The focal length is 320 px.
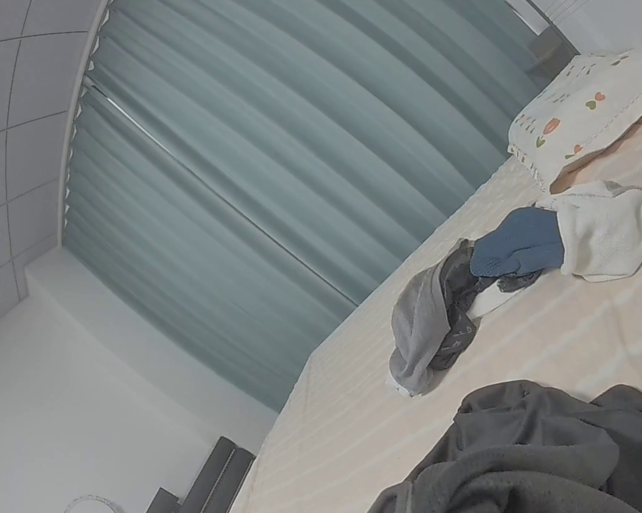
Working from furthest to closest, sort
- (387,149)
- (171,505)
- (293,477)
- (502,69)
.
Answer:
(171,505) > (387,149) > (502,69) > (293,477)

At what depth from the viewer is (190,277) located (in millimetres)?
2455

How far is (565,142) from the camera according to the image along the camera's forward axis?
0.53 meters

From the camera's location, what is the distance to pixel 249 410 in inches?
112.77

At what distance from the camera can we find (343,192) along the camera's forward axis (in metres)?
1.74

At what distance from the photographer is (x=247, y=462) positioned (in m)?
2.49

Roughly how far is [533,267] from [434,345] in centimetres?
20.5

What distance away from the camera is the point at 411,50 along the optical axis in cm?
133.8

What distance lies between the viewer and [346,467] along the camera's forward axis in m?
0.56

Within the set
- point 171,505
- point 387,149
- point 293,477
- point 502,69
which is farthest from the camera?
point 171,505

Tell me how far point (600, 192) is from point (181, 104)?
2122 millimetres

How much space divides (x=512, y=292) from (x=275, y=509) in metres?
0.81

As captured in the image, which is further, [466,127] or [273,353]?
[273,353]

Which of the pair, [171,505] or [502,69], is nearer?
[502,69]

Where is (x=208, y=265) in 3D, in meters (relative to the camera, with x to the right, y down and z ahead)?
(-0.794, 0.051, 2.331)

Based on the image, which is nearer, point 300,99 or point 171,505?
point 300,99

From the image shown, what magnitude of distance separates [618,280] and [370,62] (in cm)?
148.7

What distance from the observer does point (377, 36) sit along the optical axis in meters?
1.37

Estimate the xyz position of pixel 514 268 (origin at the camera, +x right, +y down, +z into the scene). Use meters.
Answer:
(0.299, 0.011, 0.447)

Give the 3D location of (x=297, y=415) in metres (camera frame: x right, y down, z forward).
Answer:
(-0.114, 0.602, 1.174)

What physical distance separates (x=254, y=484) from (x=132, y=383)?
2.19 meters

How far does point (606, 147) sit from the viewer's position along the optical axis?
464 mm

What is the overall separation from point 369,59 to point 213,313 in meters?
2.02
